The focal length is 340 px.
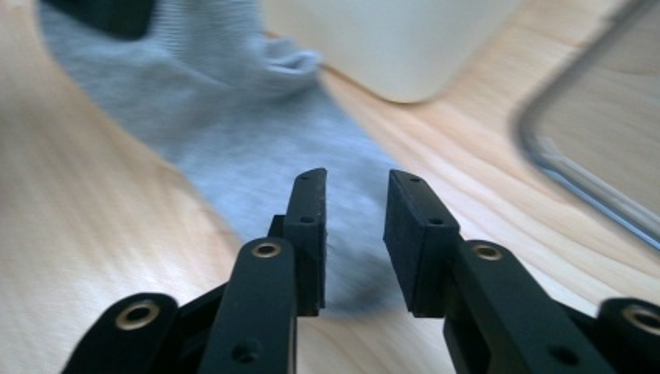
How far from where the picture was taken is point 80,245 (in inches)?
5.60

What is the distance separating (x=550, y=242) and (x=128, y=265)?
0.567 ft

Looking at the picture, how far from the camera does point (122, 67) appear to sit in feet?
0.348

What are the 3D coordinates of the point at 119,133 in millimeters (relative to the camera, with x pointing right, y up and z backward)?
(-107, 27, -172)

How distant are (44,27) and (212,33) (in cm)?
4.6

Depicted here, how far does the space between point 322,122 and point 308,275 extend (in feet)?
0.339

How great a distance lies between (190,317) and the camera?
62 mm

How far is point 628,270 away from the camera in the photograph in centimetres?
13.1

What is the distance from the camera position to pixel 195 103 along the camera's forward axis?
5.16 inches

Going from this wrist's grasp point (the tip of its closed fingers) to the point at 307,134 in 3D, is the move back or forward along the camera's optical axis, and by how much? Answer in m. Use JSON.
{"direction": "forward", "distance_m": 0.050}

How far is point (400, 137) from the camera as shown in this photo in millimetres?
166

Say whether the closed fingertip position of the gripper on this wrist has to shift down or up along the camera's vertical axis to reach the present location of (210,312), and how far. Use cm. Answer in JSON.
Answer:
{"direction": "down", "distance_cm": 1.8}

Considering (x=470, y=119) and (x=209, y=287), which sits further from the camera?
(x=470, y=119)

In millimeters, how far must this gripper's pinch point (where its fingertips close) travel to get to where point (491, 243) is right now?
48

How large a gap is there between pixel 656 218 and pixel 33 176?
0.279 meters

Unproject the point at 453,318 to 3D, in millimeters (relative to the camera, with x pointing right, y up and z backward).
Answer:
(26, -28, -71)

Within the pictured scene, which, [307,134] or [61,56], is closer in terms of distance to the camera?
[61,56]

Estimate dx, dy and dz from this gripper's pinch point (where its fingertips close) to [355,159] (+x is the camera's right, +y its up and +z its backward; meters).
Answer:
(0.003, 0.019, -0.042)

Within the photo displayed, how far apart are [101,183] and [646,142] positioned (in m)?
0.258

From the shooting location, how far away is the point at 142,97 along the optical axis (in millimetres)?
119

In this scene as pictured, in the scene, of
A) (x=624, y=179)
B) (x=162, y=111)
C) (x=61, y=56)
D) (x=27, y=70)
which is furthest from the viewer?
(x=27, y=70)

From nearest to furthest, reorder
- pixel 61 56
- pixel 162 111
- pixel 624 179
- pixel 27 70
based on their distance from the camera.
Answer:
1. pixel 61 56
2. pixel 162 111
3. pixel 624 179
4. pixel 27 70

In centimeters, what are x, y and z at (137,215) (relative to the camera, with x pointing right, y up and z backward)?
(-8.5, -1.3, -14.9)

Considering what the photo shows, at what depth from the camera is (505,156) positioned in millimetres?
159

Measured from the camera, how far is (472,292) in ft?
0.205

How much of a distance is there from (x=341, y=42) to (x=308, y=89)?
0.089ft

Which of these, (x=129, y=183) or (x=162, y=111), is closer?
(x=162, y=111)
